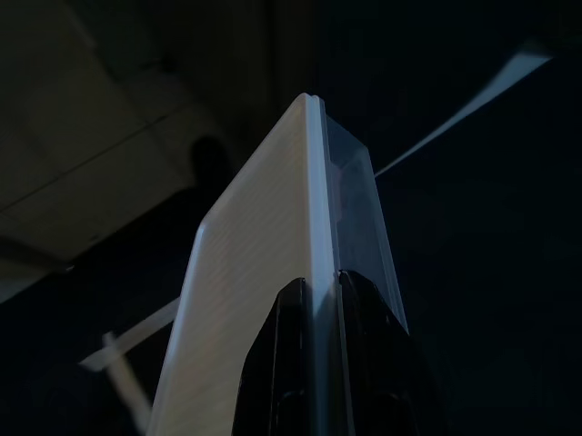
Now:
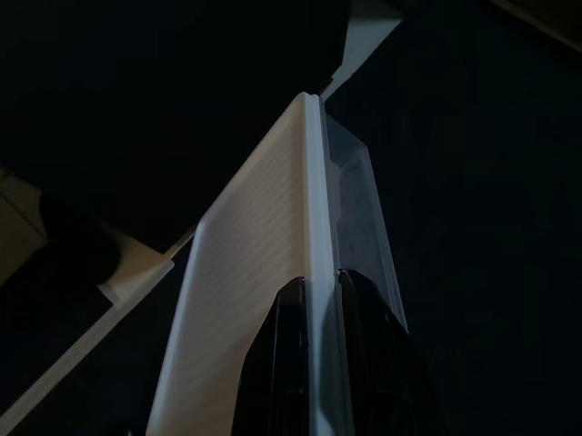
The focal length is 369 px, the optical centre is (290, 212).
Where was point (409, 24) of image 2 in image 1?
[555, 63]
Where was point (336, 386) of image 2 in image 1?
on the gripper
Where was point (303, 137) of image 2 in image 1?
moved
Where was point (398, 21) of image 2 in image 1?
[545, 59]
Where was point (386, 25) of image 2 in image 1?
[532, 60]
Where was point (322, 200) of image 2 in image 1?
moved
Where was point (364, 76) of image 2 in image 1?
[503, 103]
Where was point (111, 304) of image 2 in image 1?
hidden
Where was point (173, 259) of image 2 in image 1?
hidden
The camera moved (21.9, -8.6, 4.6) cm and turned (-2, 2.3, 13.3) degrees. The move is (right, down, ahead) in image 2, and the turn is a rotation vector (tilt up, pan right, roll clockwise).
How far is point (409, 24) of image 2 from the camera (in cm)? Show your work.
Same point in image 1: (555, 63)
Lens distortion: small
Corrected for the turn = (555, 63) rotated by (2, -2.3, -13.3) degrees = (496, -3)
Parallax in x = 496 - 409 = 87 px
Pixels from centre = 496 - 290 = 206 px
Depth = (focal length * move right - pixels from centre * move ahead) / parallax = (369 * 21.9 - 206 * 4.6) / 87 = (8081.1 - 947.6) / 87 = 7133.5 / 87 = 82.0 cm
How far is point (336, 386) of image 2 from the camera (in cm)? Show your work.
Same point in image 1: it moves with the camera, so can't triangulate
Estimated depth ≈ 8.8 cm
